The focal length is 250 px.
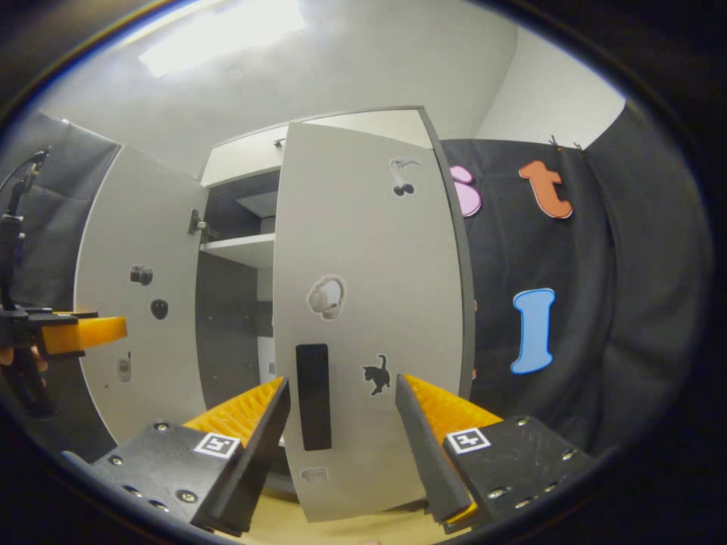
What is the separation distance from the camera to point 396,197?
0.293 metres

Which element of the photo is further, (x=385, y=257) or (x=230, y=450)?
(x=385, y=257)

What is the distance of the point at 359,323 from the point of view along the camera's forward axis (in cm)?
24.4

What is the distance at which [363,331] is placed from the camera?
0.244m

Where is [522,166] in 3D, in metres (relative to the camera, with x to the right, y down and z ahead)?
(0.597, -0.438, 0.675)

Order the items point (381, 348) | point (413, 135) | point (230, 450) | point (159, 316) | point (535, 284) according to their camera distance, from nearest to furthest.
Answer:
1. point (230, 450)
2. point (381, 348)
3. point (159, 316)
4. point (413, 135)
5. point (535, 284)

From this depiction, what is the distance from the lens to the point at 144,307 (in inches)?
11.22

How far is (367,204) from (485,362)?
2.117 feet

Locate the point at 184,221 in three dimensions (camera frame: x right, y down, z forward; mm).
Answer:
(-370, -126, 397)

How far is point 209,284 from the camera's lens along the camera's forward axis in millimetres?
476

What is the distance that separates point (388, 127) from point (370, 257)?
1.189ft

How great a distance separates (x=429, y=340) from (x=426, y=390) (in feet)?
0.492

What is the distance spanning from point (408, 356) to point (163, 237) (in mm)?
474

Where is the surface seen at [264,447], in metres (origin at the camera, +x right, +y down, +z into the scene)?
(-0.043, 0.091, 0.077)

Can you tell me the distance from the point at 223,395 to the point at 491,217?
960 mm

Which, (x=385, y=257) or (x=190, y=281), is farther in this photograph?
(x=190, y=281)

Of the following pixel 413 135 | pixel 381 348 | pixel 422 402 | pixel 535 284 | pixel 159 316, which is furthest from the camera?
pixel 535 284

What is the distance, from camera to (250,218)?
658mm

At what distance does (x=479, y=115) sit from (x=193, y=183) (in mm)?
2254

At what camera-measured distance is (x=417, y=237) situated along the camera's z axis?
294 mm

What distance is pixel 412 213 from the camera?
298 mm

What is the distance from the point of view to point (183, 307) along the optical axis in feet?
1.258

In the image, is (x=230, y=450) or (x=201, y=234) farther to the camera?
(x=201, y=234)
